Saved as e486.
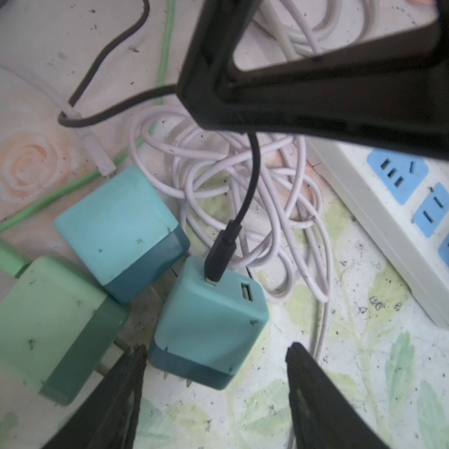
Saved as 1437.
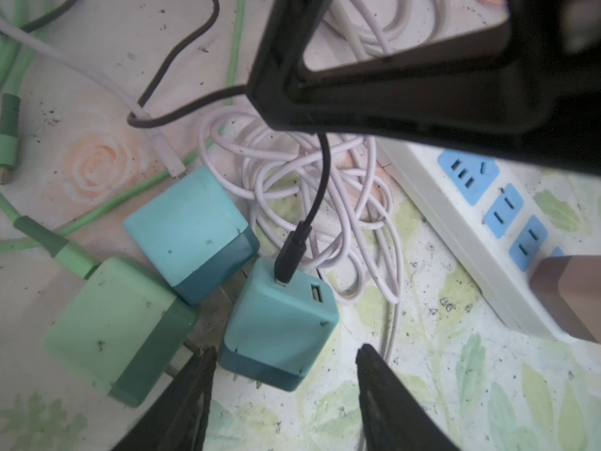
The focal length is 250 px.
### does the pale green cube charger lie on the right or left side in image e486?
left

